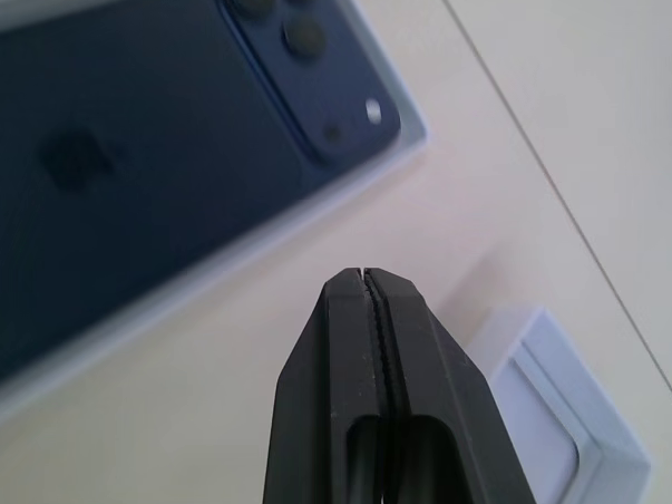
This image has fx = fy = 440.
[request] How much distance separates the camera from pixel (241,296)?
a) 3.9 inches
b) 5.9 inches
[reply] b
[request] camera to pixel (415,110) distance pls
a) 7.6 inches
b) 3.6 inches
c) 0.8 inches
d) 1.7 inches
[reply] a
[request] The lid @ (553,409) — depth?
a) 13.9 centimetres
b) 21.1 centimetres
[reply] b
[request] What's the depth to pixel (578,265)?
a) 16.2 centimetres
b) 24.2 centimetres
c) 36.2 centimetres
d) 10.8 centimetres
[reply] b
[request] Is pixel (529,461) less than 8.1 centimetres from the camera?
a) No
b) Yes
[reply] a
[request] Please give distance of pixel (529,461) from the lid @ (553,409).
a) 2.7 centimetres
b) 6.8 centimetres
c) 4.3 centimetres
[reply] a
